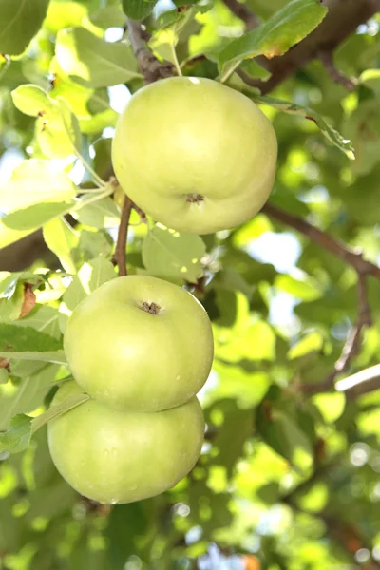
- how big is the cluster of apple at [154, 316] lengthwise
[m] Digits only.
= 0.197
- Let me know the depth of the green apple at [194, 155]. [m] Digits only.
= 0.436
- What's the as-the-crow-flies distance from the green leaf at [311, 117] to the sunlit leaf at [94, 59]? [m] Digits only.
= 0.138
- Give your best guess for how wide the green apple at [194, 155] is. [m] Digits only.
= 0.076
